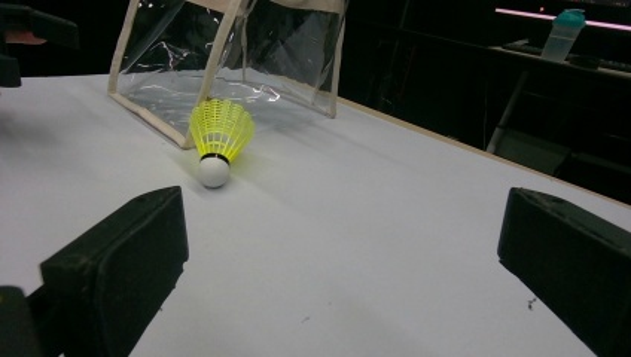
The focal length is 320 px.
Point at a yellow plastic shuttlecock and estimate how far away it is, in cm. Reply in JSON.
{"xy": [222, 124], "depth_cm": 30.3}
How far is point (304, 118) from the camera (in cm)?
48.3
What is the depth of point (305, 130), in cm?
44.4
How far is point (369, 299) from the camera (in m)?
0.21
